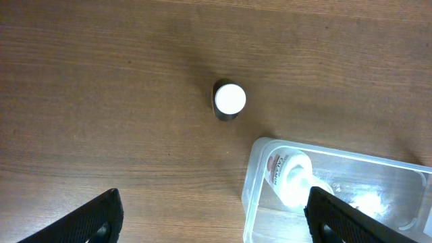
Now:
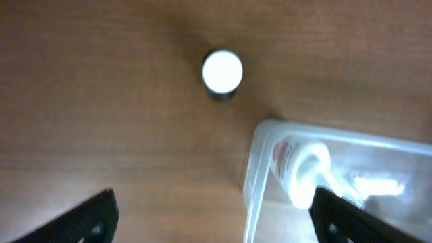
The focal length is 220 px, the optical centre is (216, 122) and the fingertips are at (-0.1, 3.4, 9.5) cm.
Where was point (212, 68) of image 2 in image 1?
[224, 96]
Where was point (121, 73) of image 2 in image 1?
[141, 94]
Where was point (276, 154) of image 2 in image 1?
[270, 165]
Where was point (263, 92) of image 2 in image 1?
[260, 114]
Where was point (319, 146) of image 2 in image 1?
[304, 157]
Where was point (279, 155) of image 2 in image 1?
[272, 166]
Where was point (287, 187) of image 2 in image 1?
[279, 191]
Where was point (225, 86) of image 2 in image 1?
[233, 109]
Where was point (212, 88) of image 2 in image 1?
[223, 111]
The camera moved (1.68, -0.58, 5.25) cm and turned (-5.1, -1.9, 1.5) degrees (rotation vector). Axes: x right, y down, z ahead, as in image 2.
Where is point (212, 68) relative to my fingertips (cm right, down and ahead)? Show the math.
Same point in image 1: (224, 96)
Lens distortion: small
With the camera's turn undone = (224, 96) rotated by (5.1, 1.9, -1.5) degrees = (231, 76)
Parallax in x = 231 − 212 = 19 px
Pixels from centre = 231 − 216 = 15 px
Depth = (focal length × move right − pixels from centre × move ahead) / parallax = (220 × 1.68 − 15 × 5.25) / 19 = (369.6 − 78.75) / 19 = 290.85 / 19 = 15.3 cm
Right of the camera = (x − centre x) × depth / focal length = (212 − 216) × 15.3 / 220 = -0.3 cm
Down from the camera = (y − centre y) × depth / focal length = (68 − 122) × 15.3 / 220 = -3.8 cm
Offset = (right, down, depth) − fingertips = (-0.3, -3.8, 15.3) − (-0.1, 3.4, 9.5) = (-0.2, -7.2, 5.8) cm
If I closed now, would that point be between the fingertips? no
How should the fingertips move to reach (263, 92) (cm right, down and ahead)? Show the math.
Same point in image 1: (260, 114)
Lens distortion: small
With the camera's turn undone = (260, 114) rotated by (5.1, 1.9, -1.5) degrees = (268, 93)
Parallax in x = 268 − 263 = 5 px, too small to triangulate
Depth ≈ 27.6 cm
Right of the camera = (x − centre x) × depth / focal length = (263 − 216) × 27.6 / 220 = 5.9 cm
Down from the camera = (y − centre y) × depth / focal length = (92 − 122) × 27.6 / 220 = -3.8 cm
Offset = (right, down, depth) − fingertips = (5.9, -3.8, 27.6) − (-0.1, 3.4, 9.5) = (6.0, -7.2, 18.1) cm
If I closed now, would that point be between the fingertips? no
